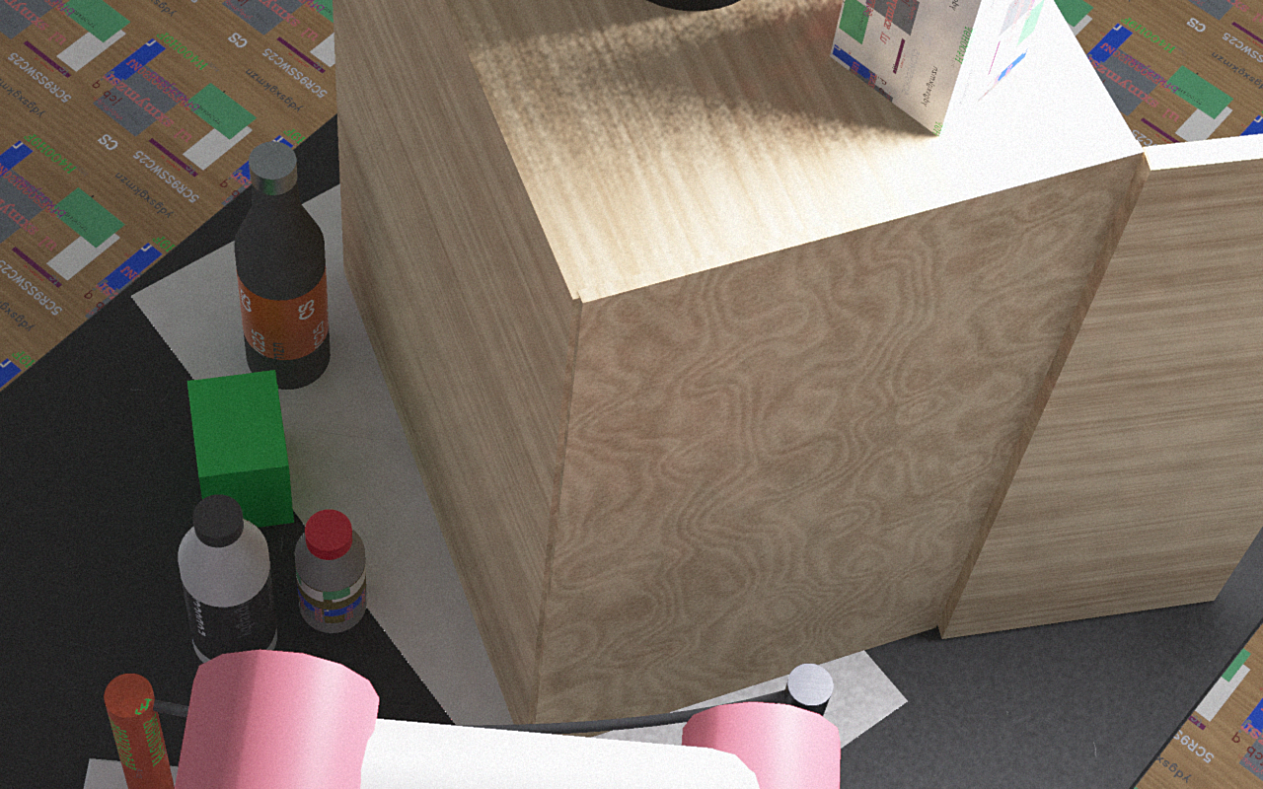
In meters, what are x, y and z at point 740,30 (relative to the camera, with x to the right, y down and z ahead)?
(0.055, -0.183, 1.186)

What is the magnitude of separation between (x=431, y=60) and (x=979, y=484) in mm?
438

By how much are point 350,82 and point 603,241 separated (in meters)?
0.438

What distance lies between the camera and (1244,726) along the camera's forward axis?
263.2 centimetres

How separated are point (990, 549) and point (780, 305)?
1.329 feet

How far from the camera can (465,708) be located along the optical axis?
5.139 feet

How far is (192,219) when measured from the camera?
2.872m

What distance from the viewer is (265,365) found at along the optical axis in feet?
5.445

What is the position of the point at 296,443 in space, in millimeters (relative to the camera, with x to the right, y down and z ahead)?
(-235, 34, 1660)

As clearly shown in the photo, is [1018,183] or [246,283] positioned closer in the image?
[1018,183]

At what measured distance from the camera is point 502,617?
4.905ft

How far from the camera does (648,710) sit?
1560 millimetres

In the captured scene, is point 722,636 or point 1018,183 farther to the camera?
point 722,636

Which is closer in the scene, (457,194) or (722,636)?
(457,194)

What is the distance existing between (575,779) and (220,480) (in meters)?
0.617

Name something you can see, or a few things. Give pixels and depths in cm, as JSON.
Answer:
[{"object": "bottle", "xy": [281, 274], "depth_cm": 156.2}]

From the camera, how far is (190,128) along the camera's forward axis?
294.3 cm

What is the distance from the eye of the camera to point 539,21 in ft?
3.867
